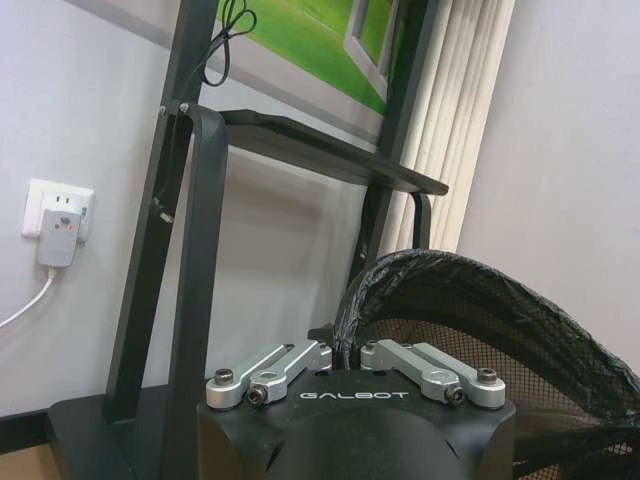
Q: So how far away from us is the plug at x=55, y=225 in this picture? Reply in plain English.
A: Maybe 57.3 cm.
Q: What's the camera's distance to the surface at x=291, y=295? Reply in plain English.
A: Depth: 100.7 cm.
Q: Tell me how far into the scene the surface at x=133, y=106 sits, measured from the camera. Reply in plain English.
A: Maybe 64.3 cm.
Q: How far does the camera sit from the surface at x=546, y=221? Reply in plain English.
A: 112.9 cm, roughly.
